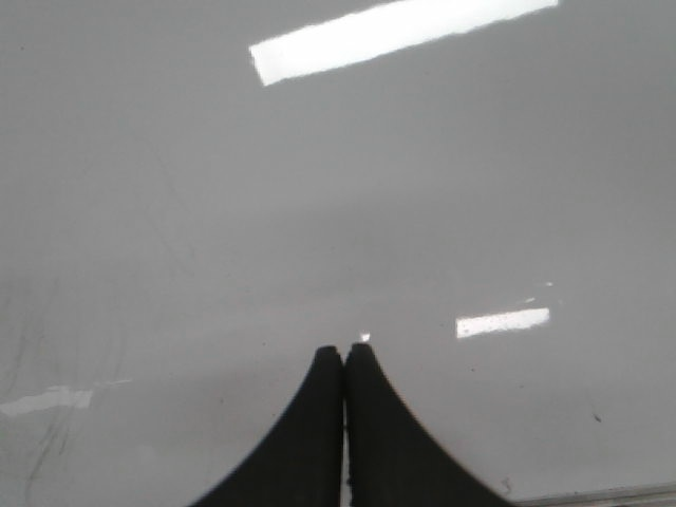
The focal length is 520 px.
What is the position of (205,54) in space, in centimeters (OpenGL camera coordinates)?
(-5.8, 8.0, -22.2)

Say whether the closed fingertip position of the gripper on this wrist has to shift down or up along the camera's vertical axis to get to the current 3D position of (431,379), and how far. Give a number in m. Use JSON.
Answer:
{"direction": "down", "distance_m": 0.021}

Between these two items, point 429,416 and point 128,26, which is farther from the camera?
point 128,26

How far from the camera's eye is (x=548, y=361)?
0.638 feet

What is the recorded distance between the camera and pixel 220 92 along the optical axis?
0.220 meters

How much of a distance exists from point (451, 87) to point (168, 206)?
0.415ft

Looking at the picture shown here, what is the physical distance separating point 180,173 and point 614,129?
173mm

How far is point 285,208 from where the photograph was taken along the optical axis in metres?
0.212

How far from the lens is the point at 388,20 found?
21.2 centimetres

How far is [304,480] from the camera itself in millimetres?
66

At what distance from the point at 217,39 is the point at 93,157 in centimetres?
7.4

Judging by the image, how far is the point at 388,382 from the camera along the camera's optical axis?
9.5 centimetres

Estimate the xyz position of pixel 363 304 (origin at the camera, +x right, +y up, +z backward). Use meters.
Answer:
(0.009, -0.025, -0.205)

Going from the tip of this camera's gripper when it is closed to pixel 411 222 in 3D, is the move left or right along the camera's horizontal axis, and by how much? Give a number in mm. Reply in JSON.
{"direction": "right", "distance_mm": 27}

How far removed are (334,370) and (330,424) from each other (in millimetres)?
18

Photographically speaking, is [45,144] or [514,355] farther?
[45,144]

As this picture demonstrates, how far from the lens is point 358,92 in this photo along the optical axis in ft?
0.695

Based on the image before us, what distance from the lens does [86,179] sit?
0.225 metres

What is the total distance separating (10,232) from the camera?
0.228 m

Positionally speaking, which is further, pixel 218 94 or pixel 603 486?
pixel 218 94

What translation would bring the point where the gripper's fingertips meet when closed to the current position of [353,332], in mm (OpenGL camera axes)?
(4, -4, -88)

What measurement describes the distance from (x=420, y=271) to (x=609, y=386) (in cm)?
8.0

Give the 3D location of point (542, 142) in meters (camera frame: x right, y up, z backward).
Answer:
(0.077, 0.039, -0.200)

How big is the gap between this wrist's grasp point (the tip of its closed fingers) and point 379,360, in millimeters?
88

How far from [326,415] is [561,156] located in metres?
0.156
